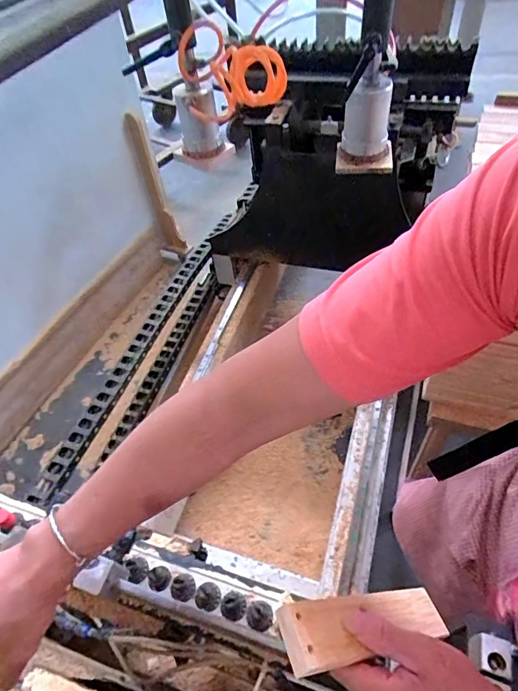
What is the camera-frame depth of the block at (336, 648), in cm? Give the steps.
Edge pixels: (284, 644), (435, 605)
Actual size across the line of sight: about 12.5 cm
Size in pixels = sqrt((435 - 284)^2 + (644 - 605)^2) = 156 px
Focal length: about 440 px
Distance from the camera = focal length * actual size / size in pixels = 440 * 12.5 / 156 = 35.3 cm
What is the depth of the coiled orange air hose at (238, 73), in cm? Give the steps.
Edge pixels: (212, 74), (287, 74)
Actual size across the line of sight: about 14.2 cm
Size in pixels = 287 - 212 = 75 px
Distance from the camera = focal length * actual size / size in pixels = 440 * 14.2 / 75 = 83.3 cm
